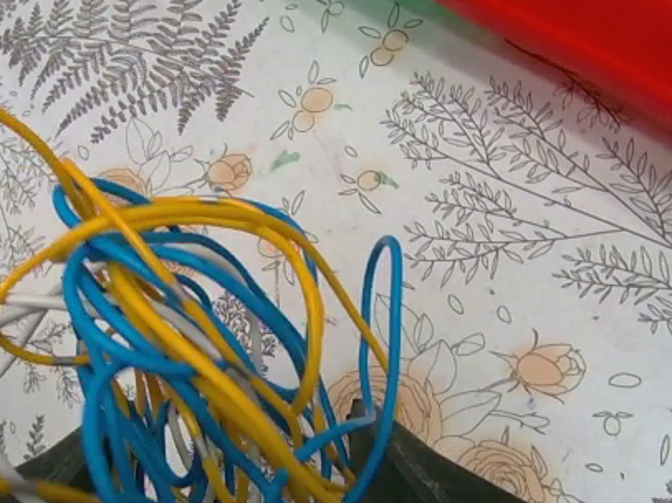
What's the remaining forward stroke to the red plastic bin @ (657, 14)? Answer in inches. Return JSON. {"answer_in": 3.7}
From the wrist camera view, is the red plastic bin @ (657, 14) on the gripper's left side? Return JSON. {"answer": false}
